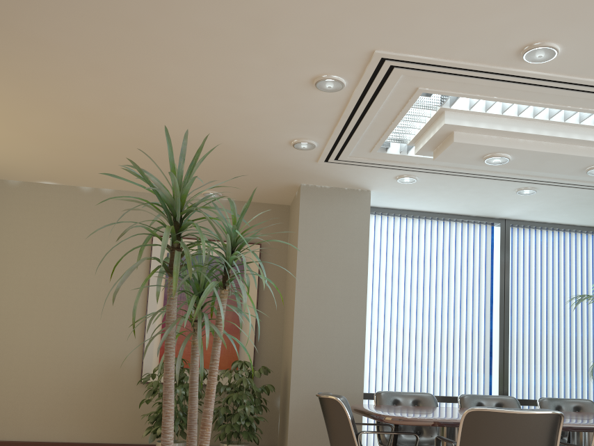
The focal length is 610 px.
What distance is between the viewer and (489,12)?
3519 millimetres

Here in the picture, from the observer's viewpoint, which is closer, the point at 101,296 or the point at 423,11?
the point at 423,11

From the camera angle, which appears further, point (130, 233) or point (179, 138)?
point (130, 233)

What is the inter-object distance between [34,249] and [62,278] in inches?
18.1

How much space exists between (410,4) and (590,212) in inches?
192

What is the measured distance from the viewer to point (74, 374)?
693 cm

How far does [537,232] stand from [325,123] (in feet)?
13.4

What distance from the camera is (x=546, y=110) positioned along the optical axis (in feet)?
15.9

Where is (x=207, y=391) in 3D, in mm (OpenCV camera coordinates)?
(-389, 728, 2611)

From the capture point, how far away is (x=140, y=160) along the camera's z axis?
6.36 metres

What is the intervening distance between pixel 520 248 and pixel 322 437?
3630 millimetres

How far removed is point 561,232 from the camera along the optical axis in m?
7.97

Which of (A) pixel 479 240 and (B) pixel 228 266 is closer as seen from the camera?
(B) pixel 228 266

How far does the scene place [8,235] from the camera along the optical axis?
7190 mm

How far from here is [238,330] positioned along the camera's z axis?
725cm

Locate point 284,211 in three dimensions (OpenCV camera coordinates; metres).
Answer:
(-0.15, -0.14, 7.70)

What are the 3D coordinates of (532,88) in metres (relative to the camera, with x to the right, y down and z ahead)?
(1.62, -0.92, 4.31)

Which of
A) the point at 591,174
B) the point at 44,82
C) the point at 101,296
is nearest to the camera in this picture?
the point at 44,82

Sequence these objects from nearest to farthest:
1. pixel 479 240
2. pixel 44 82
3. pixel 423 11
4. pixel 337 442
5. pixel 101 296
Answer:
pixel 423 11
pixel 337 442
pixel 44 82
pixel 101 296
pixel 479 240

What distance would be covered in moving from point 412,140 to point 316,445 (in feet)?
10.6

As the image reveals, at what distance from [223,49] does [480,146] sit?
217 cm

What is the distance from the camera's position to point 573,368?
298 inches

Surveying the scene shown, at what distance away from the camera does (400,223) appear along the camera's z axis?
774 cm
